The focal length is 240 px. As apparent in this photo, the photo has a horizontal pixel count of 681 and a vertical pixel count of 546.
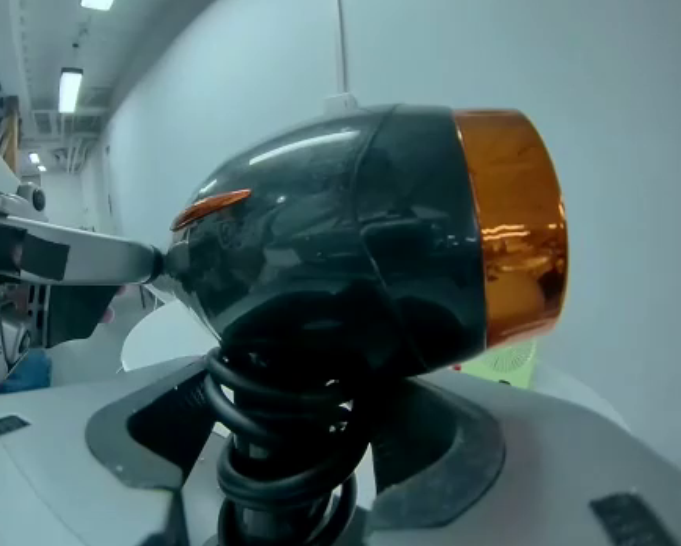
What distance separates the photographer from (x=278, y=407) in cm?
8.6

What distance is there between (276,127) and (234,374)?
2.887ft

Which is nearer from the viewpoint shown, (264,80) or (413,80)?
(413,80)

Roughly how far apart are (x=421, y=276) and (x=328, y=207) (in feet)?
0.110

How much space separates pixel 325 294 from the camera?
7.4 centimetres

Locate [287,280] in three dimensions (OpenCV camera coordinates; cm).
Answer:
(-1.6, 0.2, 7.3)

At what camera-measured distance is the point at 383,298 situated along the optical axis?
0.074 m

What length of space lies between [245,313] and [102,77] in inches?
141.51

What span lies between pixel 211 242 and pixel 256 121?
94.0cm

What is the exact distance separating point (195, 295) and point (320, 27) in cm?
90.4

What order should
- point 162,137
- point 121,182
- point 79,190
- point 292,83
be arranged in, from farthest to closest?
1. point 79,190
2. point 121,182
3. point 162,137
4. point 292,83

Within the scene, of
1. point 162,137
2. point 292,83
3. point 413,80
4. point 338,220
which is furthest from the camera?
point 162,137

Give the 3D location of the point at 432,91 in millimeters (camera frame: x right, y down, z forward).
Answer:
(251, -443, 497)

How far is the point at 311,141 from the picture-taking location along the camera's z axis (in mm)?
69

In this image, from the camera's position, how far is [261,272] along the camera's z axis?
7.4cm

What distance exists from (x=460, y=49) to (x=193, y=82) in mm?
1261

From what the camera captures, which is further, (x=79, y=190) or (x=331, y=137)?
(x=79, y=190)

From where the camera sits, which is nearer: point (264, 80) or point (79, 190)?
point (264, 80)

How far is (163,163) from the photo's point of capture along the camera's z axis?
122.9cm

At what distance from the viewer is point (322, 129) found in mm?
70

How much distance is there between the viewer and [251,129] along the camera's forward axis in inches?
31.24

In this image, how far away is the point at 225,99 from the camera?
2.653 ft

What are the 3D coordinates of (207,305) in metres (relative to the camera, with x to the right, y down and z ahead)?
(-0.051, 0.014, 0.083)
